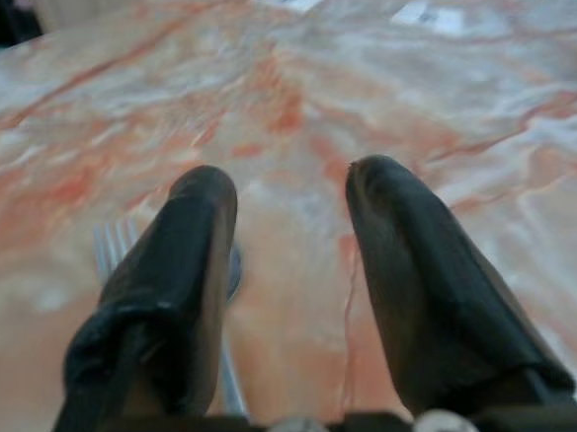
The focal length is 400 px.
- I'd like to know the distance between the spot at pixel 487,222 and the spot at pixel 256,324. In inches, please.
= 6.2
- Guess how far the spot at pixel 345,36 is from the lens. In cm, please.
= 50.0
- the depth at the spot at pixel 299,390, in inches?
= 6.6
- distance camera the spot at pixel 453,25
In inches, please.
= 21.3
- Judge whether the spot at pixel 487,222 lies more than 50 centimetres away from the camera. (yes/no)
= no
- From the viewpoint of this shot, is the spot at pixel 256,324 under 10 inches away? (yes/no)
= yes
